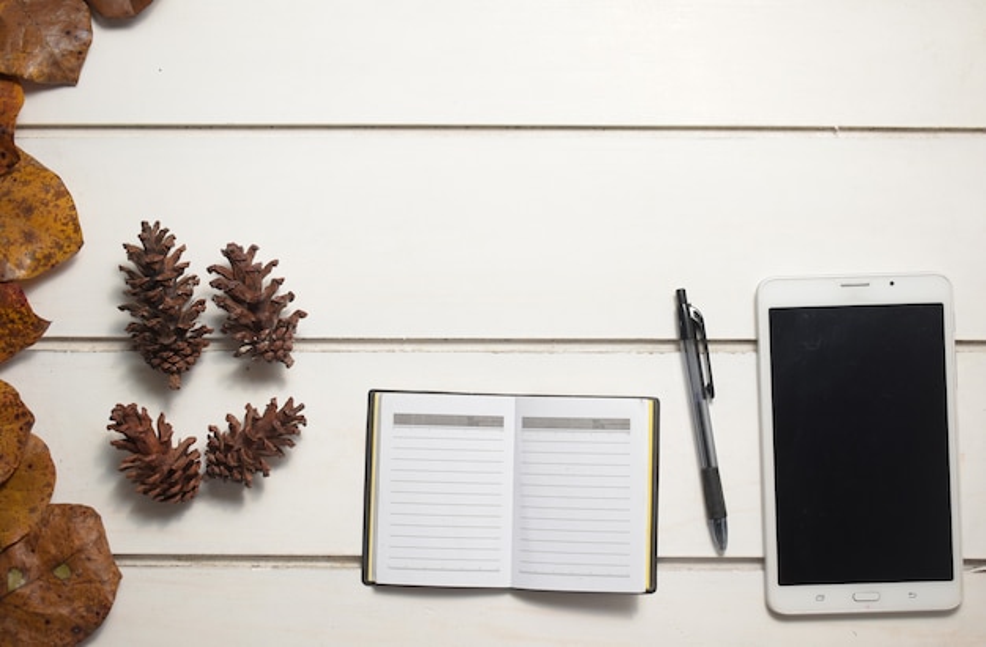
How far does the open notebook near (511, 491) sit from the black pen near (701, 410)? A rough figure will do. approx 12 cm
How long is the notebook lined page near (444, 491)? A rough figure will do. Maybe 10 cm.
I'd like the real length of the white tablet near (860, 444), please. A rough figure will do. Around 18 cm long.
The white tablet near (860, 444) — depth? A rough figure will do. I'd estimate 78 cm.
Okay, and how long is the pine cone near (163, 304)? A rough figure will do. I'd say 9 cm.
